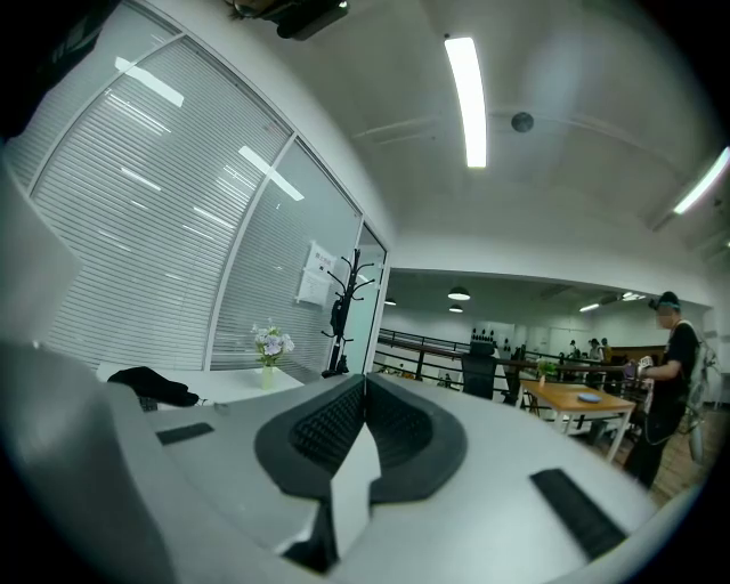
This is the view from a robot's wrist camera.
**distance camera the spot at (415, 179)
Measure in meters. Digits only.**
2.499

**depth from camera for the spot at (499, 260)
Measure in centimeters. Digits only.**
202.4

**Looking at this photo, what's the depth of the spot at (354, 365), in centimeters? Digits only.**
213.7

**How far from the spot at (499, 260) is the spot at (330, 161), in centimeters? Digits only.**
240.5

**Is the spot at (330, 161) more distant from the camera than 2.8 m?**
no

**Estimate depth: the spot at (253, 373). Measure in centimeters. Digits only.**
84.6

